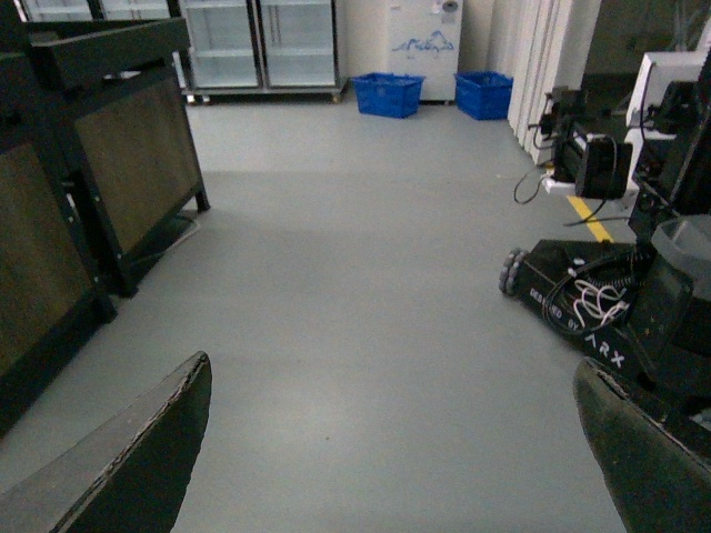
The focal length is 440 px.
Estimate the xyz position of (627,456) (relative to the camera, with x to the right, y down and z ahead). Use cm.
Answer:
(5.1, 3.5, 8.2)

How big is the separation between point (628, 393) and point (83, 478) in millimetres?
94

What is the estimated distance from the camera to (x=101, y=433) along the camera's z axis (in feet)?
0.233

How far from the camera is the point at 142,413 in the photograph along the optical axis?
77 mm

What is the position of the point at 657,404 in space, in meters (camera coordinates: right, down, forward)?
(0.055, 0.025, 0.081)

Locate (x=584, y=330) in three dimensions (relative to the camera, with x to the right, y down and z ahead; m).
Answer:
(0.501, 0.128, 0.959)

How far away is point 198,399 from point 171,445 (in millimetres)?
11

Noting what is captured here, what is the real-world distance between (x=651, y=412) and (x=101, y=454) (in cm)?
9.3

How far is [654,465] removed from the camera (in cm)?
7.6

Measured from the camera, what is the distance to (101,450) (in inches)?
2.72

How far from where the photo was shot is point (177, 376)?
0.087 meters

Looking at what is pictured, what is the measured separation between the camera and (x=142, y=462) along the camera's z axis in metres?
0.072

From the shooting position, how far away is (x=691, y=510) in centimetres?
6.9

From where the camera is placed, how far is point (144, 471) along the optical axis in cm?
7.3

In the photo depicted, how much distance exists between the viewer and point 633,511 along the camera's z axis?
0.267ft
